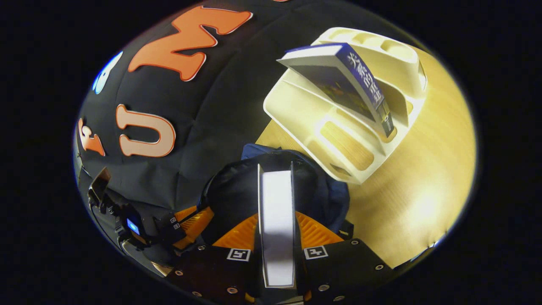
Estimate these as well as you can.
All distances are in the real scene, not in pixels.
Checking: how far is the spot at pixel (x=270, y=205) from the spot at pixel (x=376, y=217)?
Answer: ~10.7 in
Is the spot at pixel (x=189, y=131) nearer to the camera than the spot at pixel (x=238, y=81), or the other way round?
Answer: the spot at pixel (x=238, y=81)
Which one is deeper in the image, the spot at pixel (x=181, y=187) or the spot at pixel (x=376, y=217)?
Answer: the spot at pixel (x=181, y=187)
Tell me if the spot at pixel (x=270, y=205) is farther away than the spot at pixel (x=173, y=190).
Answer: no
What's the straight distance from the spot at pixel (x=189, y=131) over to the spot at pixel (x=238, y=81)?
Answer: ~10.9 in
What's the distance from my viewpoint to the spot at pixel (x=308, y=106)?
Answer: ~12.2 in
I'd like to know the distance between the spot at pixel (x=173, y=190) and the spot at pixel (x=181, y=187).
Answer: ~2.0 in
